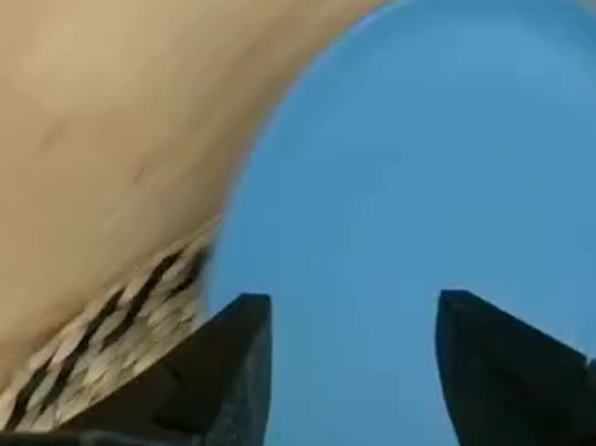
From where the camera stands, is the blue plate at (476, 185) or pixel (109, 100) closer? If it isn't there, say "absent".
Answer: That's pixel (109, 100).
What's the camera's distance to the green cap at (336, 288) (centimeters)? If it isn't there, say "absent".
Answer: absent
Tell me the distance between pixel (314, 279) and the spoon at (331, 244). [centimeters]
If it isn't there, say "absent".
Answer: absent
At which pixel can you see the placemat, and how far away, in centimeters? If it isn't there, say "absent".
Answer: (98, 341), 16.9 centimeters
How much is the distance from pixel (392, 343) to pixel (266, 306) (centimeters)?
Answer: roughly 10.9 centimeters
